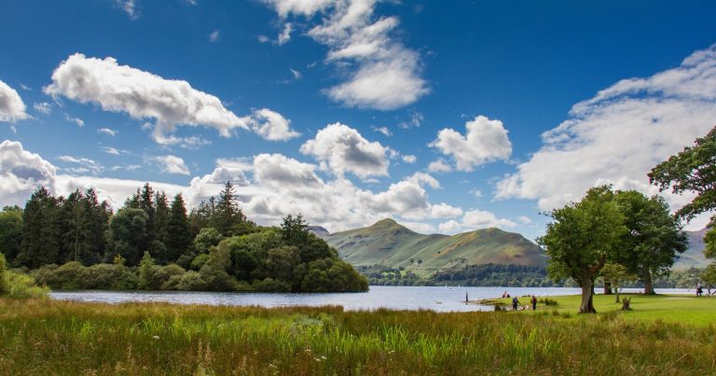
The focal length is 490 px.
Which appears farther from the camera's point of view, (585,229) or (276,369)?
(585,229)

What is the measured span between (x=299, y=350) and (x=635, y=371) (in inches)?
210

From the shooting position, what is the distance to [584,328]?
49.5 feet

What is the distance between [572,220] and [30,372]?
3792 centimetres

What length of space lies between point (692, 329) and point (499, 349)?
1228cm

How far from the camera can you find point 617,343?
10141mm

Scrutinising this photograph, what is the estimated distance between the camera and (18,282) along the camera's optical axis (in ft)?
129

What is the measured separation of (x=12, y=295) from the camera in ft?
118

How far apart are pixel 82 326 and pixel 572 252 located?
34720 millimetres

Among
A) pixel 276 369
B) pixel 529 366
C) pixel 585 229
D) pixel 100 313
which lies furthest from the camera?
pixel 585 229

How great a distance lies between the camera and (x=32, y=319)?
14.0 meters

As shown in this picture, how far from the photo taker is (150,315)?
1641 cm

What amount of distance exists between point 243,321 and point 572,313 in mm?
29020

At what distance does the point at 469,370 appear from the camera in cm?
698

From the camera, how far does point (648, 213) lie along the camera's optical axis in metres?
66.6

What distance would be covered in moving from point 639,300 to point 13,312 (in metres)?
56.3

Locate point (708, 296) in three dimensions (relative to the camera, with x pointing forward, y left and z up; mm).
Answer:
(59375, -42844, -13235)

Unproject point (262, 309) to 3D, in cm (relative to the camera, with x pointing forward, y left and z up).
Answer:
(2281, 449, -570)

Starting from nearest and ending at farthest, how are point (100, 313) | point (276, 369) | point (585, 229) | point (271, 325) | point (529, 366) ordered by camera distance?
point (276, 369)
point (529, 366)
point (271, 325)
point (100, 313)
point (585, 229)

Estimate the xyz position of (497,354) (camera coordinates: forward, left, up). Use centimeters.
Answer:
(830, -239, -284)

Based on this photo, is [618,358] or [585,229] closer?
[618,358]

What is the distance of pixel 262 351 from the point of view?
8094mm

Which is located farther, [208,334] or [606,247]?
[606,247]
